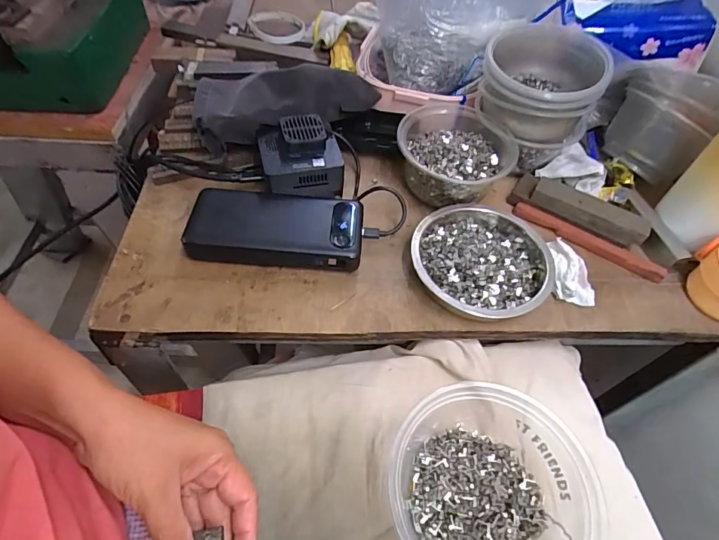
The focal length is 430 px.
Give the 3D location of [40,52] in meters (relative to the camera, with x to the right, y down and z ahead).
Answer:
(-0.373, -0.254, 0.507)

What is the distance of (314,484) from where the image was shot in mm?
313

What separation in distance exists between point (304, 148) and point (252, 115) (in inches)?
2.63

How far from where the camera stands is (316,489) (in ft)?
1.022

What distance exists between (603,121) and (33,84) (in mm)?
686

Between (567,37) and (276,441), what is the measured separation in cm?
46.4

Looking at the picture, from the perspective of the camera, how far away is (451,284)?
367 mm

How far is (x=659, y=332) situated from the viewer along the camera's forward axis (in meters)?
0.380

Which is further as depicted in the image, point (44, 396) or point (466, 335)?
point (466, 335)

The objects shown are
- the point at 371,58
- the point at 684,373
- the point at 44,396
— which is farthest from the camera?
the point at 371,58

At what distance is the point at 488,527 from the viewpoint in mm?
299

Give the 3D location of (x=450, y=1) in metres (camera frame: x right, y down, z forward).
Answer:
(0.096, -0.283, 0.457)

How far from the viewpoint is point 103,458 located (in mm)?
251

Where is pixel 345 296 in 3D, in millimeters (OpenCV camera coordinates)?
(-12, 23, 381)

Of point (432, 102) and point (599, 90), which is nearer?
point (599, 90)

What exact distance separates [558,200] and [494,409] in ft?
0.720

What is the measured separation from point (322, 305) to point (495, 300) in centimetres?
14.5

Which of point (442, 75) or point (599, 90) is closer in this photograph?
point (599, 90)

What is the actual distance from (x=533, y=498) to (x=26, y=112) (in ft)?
2.297

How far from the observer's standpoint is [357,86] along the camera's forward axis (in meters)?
0.482

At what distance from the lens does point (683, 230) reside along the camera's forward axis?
0.412 m

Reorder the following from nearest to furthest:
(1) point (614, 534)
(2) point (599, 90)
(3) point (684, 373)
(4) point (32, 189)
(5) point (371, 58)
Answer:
(1) point (614, 534) < (2) point (599, 90) < (3) point (684, 373) < (5) point (371, 58) < (4) point (32, 189)

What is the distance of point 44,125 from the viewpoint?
551mm
